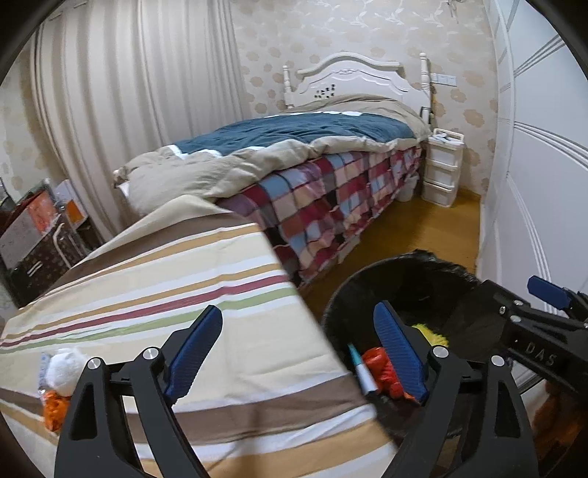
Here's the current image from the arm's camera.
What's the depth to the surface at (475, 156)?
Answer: 1.34 metres.
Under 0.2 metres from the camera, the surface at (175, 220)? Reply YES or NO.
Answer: NO.
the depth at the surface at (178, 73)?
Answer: 1.40 metres.
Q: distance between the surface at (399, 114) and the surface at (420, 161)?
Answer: 0.42 metres.
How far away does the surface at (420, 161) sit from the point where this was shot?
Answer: 1.47 metres.
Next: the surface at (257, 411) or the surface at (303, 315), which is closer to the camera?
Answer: The surface at (257, 411).
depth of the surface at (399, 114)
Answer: 1.26 metres.
